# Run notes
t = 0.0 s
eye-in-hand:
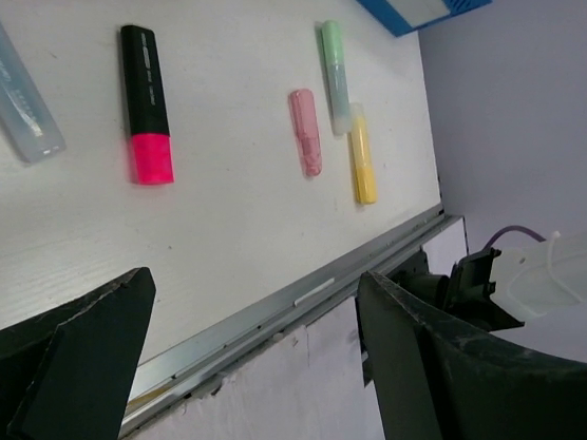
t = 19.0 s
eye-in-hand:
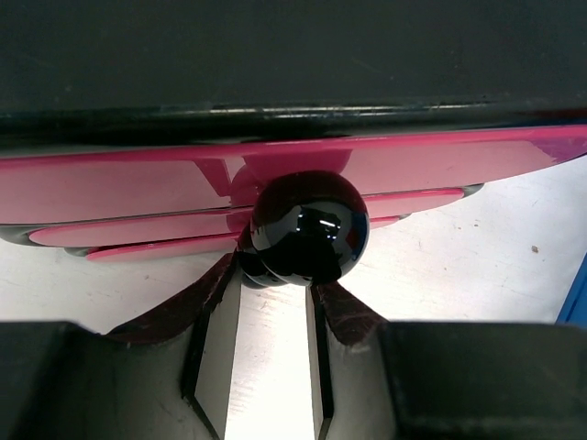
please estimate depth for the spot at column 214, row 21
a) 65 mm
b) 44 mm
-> a) 65 mm
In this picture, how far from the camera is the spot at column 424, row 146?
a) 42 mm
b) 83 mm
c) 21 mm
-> b) 83 mm
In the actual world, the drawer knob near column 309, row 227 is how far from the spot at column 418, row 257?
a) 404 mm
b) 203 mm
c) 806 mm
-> b) 203 mm
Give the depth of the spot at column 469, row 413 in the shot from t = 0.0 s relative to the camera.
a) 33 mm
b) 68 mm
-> b) 68 mm
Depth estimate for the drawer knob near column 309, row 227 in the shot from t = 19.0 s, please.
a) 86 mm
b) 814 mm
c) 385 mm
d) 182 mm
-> a) 86 mm
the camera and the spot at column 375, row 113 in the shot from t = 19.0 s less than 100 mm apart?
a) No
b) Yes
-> b) Yes
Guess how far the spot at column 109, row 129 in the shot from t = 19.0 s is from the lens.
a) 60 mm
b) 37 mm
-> a) 60 mm
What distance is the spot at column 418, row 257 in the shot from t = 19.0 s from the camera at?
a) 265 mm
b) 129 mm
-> a) 265 mm
